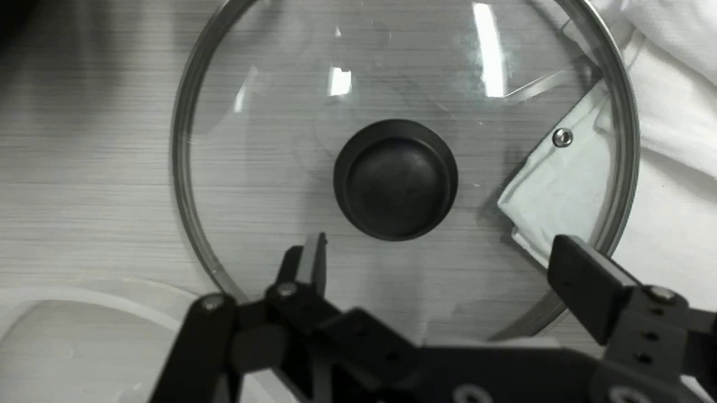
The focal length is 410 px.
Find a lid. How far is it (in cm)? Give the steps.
Location: (369, 108)
Opposite edges: (173, 170), (636, 170)
Apparent size = 636 - 173 = 463 px
Physical size ≈ 25.2 cm
Depth = focal length × physical size / apparent size = 410 × 25.2 / 463 = 22.3 cm
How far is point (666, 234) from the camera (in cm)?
22.9
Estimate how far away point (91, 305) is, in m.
0.26
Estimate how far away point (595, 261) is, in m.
0.14
